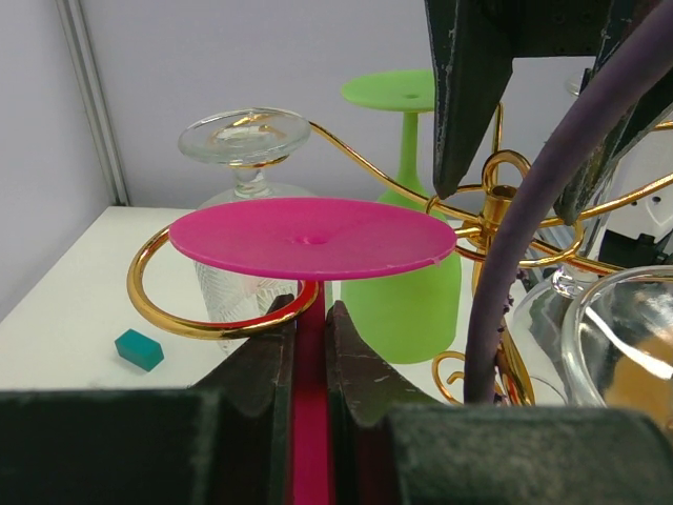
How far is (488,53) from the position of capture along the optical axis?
177 mm

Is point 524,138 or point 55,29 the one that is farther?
point 524,138

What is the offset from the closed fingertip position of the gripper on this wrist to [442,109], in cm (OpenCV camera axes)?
(4.7, -7.1, 1.8)

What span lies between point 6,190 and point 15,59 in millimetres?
183

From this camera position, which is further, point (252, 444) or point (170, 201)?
point (170, 201)

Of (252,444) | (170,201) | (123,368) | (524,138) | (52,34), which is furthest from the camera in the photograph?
(170,201)

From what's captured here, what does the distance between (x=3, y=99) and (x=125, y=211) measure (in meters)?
0.274

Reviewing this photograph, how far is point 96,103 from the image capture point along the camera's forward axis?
0.762 metres

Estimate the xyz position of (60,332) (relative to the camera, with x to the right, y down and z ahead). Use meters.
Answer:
(-0.352, 0.102, 0.553)

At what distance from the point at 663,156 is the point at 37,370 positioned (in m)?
0.703

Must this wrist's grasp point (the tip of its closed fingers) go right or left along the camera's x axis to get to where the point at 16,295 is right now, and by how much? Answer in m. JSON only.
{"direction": "left", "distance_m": 0.439}

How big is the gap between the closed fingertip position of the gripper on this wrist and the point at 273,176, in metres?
0.734

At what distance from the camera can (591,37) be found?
0.185m

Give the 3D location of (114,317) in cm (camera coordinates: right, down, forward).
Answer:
(-29.5, 8.6, 58.1)

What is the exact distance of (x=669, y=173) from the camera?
46.1 cm

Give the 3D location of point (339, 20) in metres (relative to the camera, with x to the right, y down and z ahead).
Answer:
(0.003, -0.362, 0.707)

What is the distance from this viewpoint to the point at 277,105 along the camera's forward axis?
780 mm

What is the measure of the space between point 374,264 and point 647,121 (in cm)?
12.9

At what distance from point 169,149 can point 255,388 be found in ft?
2.745

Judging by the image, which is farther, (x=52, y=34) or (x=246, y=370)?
(x=52, y=34)

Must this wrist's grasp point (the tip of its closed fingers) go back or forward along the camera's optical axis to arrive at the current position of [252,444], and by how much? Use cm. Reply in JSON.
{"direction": "back", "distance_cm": 10.3}

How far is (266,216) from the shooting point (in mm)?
136

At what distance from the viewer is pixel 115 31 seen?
0.714 meters

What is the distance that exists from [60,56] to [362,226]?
779 millimetres

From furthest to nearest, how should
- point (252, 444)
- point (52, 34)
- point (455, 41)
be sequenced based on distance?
1. point (52, 34)
2. point (455, 41)
3. point (252, 444)

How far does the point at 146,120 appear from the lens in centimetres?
79.8

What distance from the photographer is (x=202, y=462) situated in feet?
0.103
